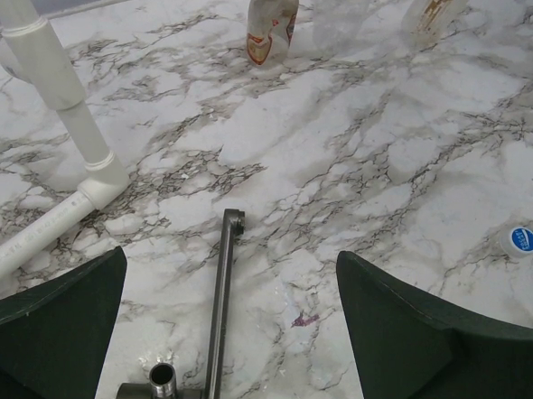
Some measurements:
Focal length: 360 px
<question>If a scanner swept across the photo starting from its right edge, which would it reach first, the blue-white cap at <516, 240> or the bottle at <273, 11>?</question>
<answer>the blue-white cap</answer>
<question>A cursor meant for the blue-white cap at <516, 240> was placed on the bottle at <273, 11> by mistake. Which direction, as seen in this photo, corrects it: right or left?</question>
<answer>right</answer>
